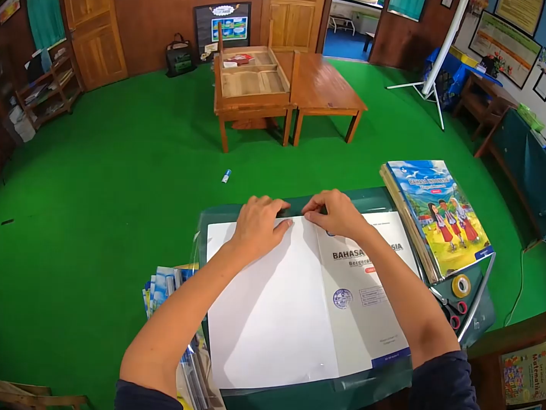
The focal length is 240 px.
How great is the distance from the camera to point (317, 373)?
29.3 cm

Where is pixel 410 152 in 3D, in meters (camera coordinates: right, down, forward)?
(1.097, -0.422, 1.621)

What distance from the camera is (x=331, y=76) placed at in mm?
1576

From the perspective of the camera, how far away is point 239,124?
155.2 cm

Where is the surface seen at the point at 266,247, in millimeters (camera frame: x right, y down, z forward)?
(-10, 66, 362)

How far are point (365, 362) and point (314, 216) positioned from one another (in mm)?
273

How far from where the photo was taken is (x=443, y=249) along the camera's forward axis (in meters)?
0.377

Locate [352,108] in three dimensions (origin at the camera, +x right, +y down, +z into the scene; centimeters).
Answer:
(50.9, -62.3, 137.0)

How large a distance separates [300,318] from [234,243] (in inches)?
6.25

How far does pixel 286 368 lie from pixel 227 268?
18.3 cm

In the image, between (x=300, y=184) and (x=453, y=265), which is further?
(x=300, y=184)

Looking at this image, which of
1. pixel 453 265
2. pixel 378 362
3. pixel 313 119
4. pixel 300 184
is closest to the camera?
pixel 378 362

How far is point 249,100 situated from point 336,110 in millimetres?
524

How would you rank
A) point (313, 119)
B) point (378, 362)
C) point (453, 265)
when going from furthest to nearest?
point (313, 119) > point (453, 265) > point (378, 362)

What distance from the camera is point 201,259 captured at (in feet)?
1.323

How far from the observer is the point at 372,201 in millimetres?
483

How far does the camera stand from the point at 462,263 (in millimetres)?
358

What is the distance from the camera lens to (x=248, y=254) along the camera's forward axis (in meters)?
0.333

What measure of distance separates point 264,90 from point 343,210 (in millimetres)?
1239

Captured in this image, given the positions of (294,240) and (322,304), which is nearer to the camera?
(322,304)

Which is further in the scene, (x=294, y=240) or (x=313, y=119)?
(x=313, y=119)

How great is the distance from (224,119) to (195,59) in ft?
5.236

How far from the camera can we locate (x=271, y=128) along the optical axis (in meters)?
1.667
